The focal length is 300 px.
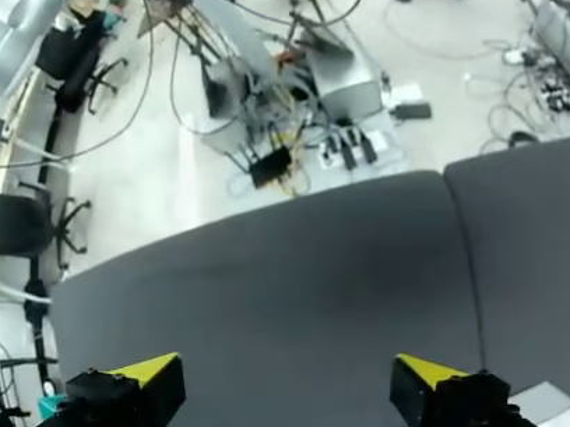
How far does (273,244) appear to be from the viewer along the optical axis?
477 millimetres

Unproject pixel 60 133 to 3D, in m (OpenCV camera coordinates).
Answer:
(-2.795, -1.107, 2.827)

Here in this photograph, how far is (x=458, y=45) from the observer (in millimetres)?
1190

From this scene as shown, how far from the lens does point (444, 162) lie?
1096mm

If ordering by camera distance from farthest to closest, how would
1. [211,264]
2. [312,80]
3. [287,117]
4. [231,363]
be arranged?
[287,117] > [312,80] > [211,264] > [231,363]

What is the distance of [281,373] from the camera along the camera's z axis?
0.418 meters

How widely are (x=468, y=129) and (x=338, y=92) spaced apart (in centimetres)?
61.2

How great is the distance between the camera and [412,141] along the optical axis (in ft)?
3.833

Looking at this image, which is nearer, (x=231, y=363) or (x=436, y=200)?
(x=436, y=200)

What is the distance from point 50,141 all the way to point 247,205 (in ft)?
10.839

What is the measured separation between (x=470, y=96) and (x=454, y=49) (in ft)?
1.093

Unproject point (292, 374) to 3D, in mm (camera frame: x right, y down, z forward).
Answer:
(11, 250, 411)

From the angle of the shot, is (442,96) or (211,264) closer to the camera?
(211,264)

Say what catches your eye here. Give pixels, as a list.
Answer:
- white shoebox [541, 409]

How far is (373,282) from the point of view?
0.401 metres

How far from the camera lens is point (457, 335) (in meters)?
0.333

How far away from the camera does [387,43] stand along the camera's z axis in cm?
134.7

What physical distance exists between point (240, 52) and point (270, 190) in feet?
1.952
